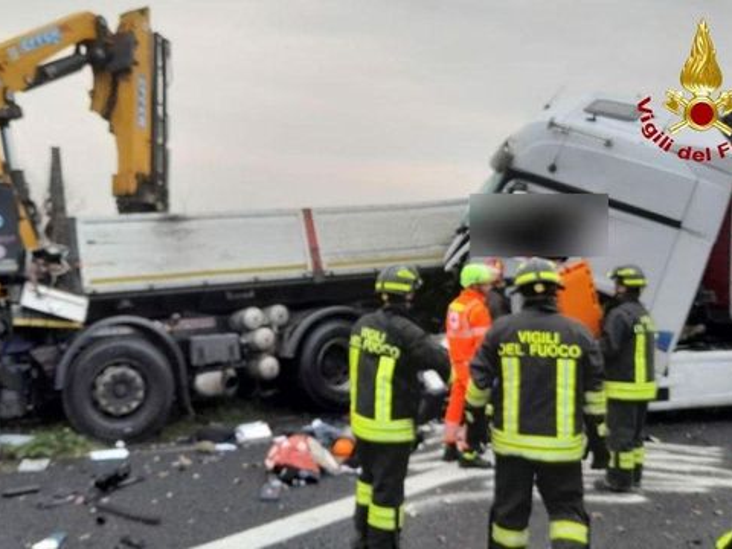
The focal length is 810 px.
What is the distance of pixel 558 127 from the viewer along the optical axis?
24.3 feet

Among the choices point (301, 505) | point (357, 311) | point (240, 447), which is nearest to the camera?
point (301, 505)

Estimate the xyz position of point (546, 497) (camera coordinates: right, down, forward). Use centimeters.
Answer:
(84, 103, 377)

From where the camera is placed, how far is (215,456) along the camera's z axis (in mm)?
6360

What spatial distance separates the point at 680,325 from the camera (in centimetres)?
719

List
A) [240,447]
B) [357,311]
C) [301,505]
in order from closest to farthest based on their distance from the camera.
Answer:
[301,505] < [240,447] < [357,311]

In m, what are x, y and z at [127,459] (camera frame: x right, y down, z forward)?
(-1.86, 1.44, 6.22)

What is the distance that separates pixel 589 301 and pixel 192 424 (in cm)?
373

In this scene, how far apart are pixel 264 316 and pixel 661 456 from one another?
3718mm

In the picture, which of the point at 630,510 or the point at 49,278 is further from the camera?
the point at 49,278

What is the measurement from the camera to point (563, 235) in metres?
6.97

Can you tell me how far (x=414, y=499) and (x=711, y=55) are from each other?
3.60 m

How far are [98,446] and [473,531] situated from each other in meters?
3.41

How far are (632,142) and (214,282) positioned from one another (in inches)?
156

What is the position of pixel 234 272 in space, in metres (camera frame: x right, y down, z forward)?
(-1.25, -0.02, 7.62)

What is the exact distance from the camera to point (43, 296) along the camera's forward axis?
22.2ft

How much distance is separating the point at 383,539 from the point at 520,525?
2.28 ft

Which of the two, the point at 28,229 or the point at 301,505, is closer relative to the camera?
the point at 301,505

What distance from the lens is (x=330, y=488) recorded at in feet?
18.1

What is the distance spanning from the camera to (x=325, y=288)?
8248 millimetres

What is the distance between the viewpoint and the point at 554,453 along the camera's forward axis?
3.68 meters

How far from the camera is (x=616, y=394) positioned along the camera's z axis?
5.62 m

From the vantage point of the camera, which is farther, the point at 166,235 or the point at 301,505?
the point at 166,235
